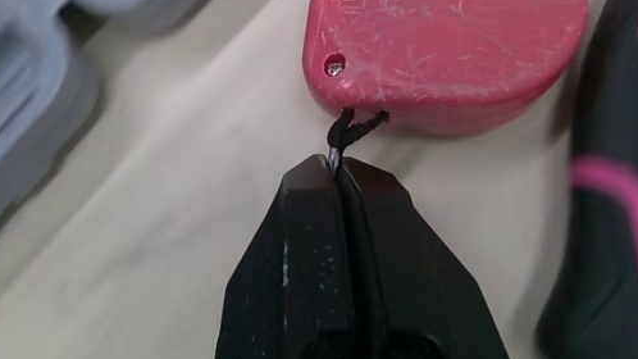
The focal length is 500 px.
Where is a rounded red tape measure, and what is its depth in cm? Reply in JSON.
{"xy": [446, 13], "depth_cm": 10.1}
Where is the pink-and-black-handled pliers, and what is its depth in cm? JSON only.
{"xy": [615, 231], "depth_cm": 9.1}
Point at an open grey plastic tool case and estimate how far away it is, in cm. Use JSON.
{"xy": [0, 13], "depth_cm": 13.3}
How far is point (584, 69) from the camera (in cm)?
10.8
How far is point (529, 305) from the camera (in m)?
0.104
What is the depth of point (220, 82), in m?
0.131
